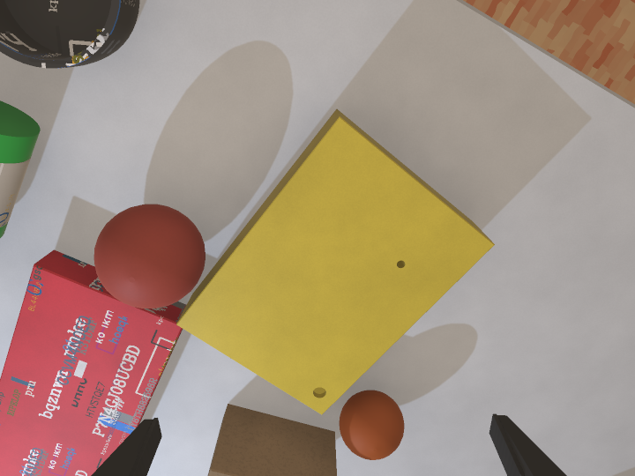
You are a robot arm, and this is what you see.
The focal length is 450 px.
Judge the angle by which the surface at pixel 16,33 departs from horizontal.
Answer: ~84 degrees
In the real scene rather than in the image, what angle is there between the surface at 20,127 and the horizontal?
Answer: ~90 degrees
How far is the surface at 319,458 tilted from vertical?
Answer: ~0 degrees
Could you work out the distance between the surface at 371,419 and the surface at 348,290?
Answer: ~9.3 cm
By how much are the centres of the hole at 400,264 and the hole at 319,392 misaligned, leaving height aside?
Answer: ~9.5 cm
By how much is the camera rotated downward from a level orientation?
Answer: ~68 degrees
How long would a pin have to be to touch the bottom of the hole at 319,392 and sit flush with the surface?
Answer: ~0.4 cm
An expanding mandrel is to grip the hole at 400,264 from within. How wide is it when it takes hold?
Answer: ~0.4 cm
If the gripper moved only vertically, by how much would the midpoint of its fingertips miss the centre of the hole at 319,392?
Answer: ~7.4 cm
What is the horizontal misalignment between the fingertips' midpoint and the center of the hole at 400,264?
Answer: ~4.3 cm
